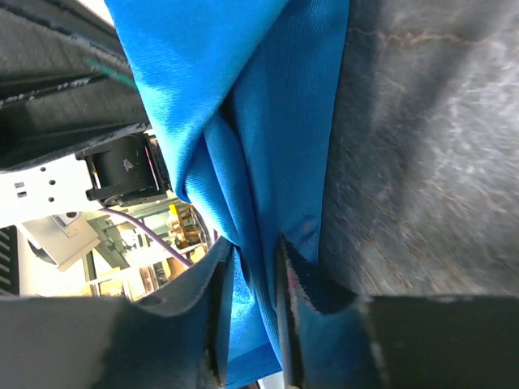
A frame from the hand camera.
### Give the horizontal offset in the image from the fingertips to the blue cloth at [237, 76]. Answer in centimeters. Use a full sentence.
The side offset from the fingertips to the blue cloth at [237, 76] works out to 0.4 cm left.

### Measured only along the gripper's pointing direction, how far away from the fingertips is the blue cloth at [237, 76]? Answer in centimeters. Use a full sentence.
The forward offset of the blue cloth at [237, 76] from the gripper's fingertips along the gripper's pointing direction is 1.1 cm.

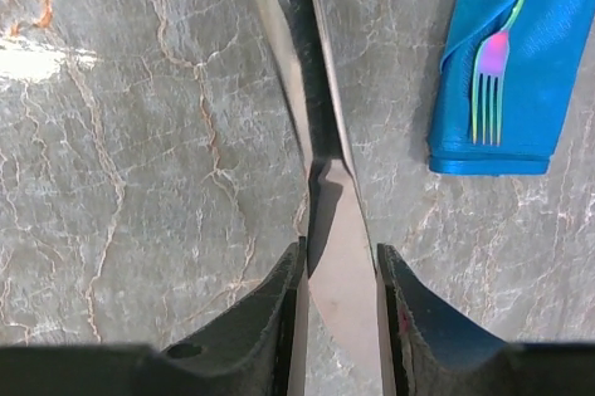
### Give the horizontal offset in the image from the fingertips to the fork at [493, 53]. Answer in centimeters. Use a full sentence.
The side offset from the fingertips to the fork at [493, 53] works out to 8.2 cm right.

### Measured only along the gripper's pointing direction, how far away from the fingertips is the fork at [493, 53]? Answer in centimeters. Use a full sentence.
The forward offset of the fork at [493, 53] from the gripper's fingertips along the gripper's pointing direction is 15.0 cm.

